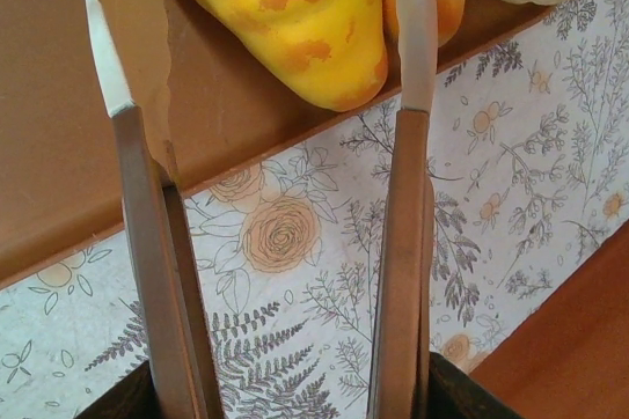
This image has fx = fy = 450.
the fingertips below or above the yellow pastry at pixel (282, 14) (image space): below
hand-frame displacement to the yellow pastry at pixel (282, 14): 0.2 cm to the left, 6.8 cm up and 6.8 cm forward
